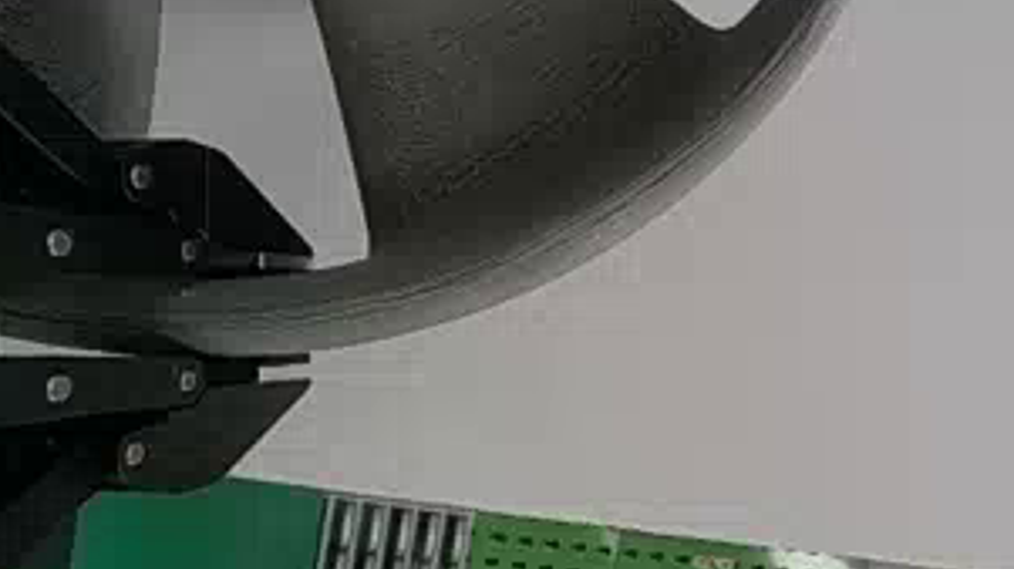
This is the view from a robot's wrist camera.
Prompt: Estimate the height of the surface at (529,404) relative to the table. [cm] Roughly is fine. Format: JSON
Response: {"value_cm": 0}

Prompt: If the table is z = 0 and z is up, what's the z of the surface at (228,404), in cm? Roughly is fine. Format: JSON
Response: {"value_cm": 24}

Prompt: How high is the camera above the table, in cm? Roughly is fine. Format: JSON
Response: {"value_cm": 38}

